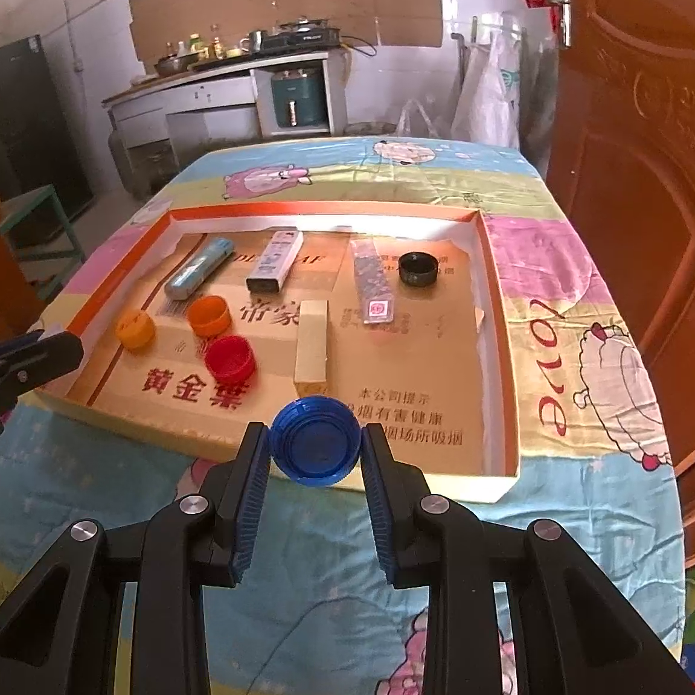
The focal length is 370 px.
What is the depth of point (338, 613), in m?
0.13
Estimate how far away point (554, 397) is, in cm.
18.9
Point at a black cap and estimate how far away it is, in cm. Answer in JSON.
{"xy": [418, 269], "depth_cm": 26.7}
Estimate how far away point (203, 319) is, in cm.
25.1
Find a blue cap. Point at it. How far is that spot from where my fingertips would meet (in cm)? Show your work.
Where the fingertips would meet: at (321, 440), depth: about 12.9 cm
Blue cap: at (315, 444), depth: about 12.4 cm
Ahead = object depth - fingertip depth = 12.4 - 12.9 = -0.5 cm
Right of the fingertips: about -0.2 cm
Down from the fingertips: about 0.0 cm
Straight-line distance = sqrt(ahead^2 + right^2 + down^2) = sqrt((-0.5)^2 + (-0.2)^2 + 0.0^2) = 0.5 cm
